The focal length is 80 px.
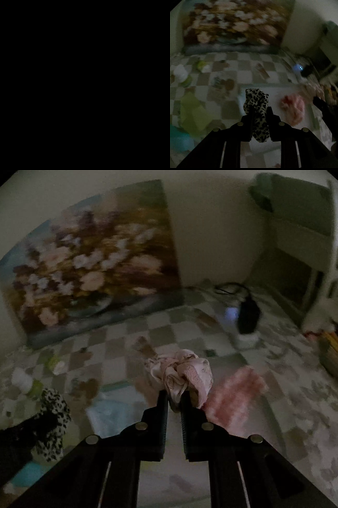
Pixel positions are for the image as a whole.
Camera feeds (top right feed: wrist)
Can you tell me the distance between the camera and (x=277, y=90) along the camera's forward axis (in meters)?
0.314

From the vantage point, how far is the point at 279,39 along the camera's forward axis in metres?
0.373

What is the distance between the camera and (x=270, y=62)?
1.296ft

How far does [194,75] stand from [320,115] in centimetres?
65.7

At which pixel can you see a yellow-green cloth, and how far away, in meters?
[193, 111], 0.193 meters

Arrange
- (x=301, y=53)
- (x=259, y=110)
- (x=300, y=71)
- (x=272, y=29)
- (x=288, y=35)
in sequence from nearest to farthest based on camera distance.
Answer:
(x=259, y=110), (x=272, y=29), (x=300, y=71), (x=288, y=35), (x=301, y=53)

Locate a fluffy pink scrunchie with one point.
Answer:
(293,108)

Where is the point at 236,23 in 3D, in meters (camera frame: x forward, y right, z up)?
(0.291, -0.088, 0.286)

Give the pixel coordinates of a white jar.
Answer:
[181, 75]

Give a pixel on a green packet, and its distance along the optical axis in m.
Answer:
(202, 64), 0.291 m

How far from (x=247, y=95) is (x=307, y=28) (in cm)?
58.5

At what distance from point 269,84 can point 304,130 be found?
0.882ft

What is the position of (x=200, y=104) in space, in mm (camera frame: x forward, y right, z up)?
(226, -188, -67)

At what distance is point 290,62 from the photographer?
0.440 meters

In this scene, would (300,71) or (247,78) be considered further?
(300,71)

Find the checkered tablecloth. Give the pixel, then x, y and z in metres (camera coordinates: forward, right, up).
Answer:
[229, 76], at (0.310, -0.101, 0.031)

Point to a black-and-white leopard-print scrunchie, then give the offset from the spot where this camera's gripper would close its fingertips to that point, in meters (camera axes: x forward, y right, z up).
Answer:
(256, 102), offset (-0.010, -0.006, 0.015)

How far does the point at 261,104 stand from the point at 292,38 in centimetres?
53.0

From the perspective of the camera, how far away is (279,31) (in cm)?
34.2

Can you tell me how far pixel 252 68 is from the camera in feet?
1.151

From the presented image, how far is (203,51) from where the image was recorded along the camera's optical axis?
0.354m

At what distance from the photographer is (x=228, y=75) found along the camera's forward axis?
0.313 meters

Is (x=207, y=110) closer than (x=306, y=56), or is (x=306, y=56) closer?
(x=207, y=110)
